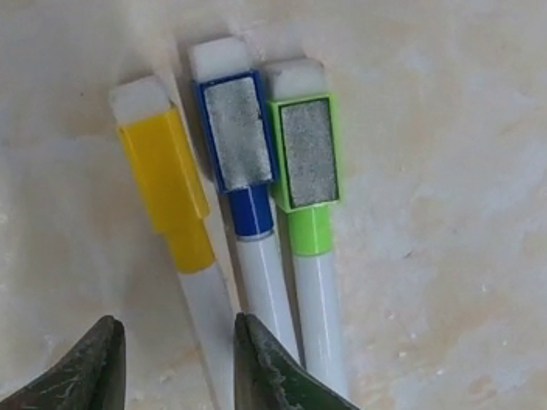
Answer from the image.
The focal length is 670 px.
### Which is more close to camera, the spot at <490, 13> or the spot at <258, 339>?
The spot at <258, 339>

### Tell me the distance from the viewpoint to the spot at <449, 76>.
158 millimetres

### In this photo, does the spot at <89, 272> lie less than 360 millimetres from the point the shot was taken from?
Yes

